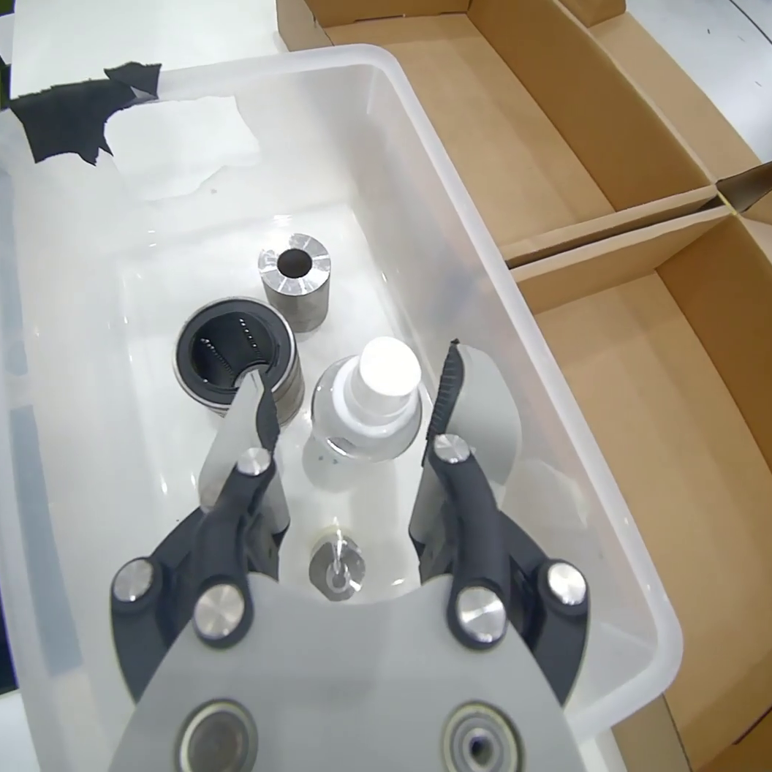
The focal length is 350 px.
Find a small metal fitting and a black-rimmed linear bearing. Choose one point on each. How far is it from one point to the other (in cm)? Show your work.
Small metal fitting: pixel (337, 567), depth ~ 18.6 cm
Black-rimmed linear bearing: pixel (231, 356), depth ~ 18.6 cm
Difference across the image ~ 12.8 cm
Depth difference = 18.6 - 18.6 = 0.0 cm
Total distance = sqrt(difference across the image**2 + depth difference**2) = sqrt(12.8**2 + 0.0**2) = 12.8 cm
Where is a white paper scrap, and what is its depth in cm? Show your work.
Location: (180, 150)
Opposite edges: (115, 163), (247, 127)
Size in the image = sqrt((247 - 115)**2 + (163 - 127)**2) = 137 px
Real size ~ 7.0 cm
Depth = focal length * real size / size in the image = 350 * 7.0 / 137 = 17.9 cm
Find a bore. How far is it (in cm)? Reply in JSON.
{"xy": [296, 282], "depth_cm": 18.0}
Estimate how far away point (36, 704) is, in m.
0.09
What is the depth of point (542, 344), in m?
0.13
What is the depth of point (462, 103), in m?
0.30
